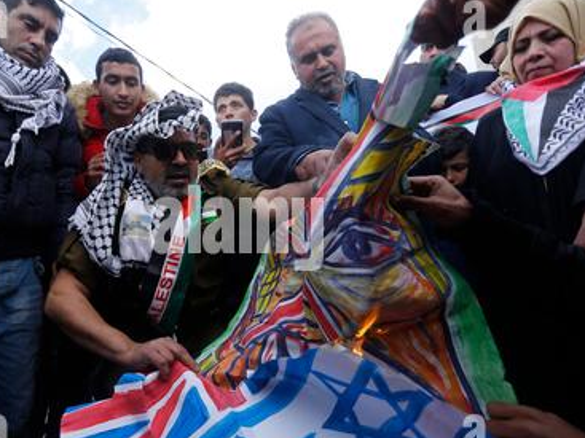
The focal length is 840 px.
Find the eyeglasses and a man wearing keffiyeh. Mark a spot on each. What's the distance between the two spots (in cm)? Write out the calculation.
Eyeglasses: at (172, 150), depth ≈ 210.8 cm
Man wearing keffiyeh: at (129, 262), depth ≈ 196.4 cm
Gap in the image plane ≈ 29.0 cm
Depth gap = 210.8 - 196.4 = 14.4 cm
Distance = sqrt(gap in the image plane^2 + depth gap^2) = sqrt(29.0^2 + 14.4^2) = 32.4 cm
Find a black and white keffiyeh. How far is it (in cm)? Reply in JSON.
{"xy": [129, 191], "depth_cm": 206.6}
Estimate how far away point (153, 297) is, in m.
1.922
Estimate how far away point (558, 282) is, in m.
1.392
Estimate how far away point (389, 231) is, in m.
1.409
